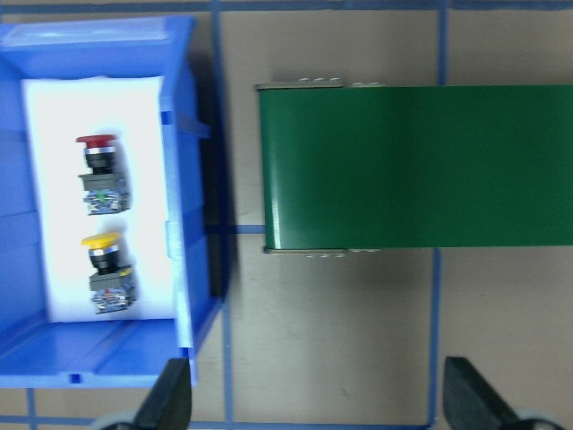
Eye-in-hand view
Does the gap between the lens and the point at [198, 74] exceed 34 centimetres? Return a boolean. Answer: true
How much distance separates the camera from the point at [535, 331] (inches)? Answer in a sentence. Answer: The point at [535, 331] lies at roughly 18.7 inches from the camera.
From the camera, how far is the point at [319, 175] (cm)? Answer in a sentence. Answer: Measured from the camera, the point at [319, 175] is 39.1 centimetres away.
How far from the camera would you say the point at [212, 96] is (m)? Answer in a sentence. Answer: Along the camera's viewing axis, the point at [212, 96] is 0.451 metres out.
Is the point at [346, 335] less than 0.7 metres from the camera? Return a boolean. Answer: true
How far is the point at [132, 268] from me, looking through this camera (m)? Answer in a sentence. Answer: Relative to the camera, the point at [132, 268] sits at a depth of 0.445 metres.
